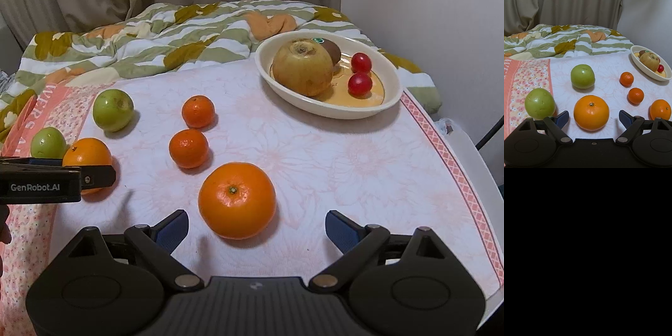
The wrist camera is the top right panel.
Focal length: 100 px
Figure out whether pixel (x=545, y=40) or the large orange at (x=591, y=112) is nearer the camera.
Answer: large orange at (x=591, y=112)
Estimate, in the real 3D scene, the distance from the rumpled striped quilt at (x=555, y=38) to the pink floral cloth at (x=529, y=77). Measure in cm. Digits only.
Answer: 65.8
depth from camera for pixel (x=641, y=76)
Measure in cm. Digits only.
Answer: 27.2
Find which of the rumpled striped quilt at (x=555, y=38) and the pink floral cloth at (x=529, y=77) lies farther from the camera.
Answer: rumpled striped quilt
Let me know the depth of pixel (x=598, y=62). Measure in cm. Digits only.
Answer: 28.3
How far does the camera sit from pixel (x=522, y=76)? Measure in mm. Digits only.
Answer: 216
